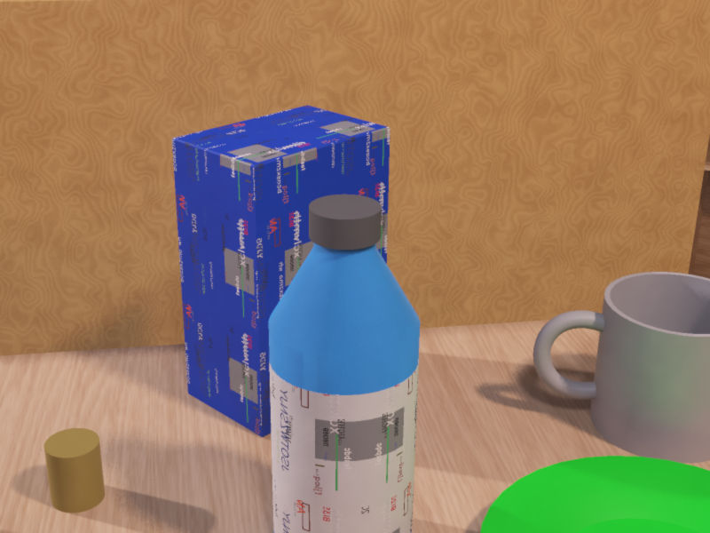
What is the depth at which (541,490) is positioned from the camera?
0.511m

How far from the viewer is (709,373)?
537 mm

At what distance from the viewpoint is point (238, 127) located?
0.575m

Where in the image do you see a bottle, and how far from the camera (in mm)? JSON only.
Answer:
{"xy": [343, 382], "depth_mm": 417}

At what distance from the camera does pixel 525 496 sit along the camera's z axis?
19.91 inches

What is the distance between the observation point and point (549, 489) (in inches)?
20.19

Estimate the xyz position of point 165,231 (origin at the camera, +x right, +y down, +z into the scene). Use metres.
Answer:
(-0.146, -0.027, 0.789)

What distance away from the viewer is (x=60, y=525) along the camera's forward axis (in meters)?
0.504

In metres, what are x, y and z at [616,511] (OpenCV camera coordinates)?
(0.130, 0.122, 0.510)

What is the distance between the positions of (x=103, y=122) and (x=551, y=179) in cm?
35.2

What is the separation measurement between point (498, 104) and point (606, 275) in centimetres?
18.4

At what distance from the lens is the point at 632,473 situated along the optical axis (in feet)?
1.724

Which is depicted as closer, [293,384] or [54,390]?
[293,384]

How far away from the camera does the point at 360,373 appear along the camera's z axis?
417 mm

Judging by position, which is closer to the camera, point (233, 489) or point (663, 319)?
point (233, 489)

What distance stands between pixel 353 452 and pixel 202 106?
39.4 centimetres

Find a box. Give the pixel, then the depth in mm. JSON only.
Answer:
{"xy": [258, 236], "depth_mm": 529}

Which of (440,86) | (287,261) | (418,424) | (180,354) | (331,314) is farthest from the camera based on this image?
(440,86)

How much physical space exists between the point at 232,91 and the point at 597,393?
348 millimetres
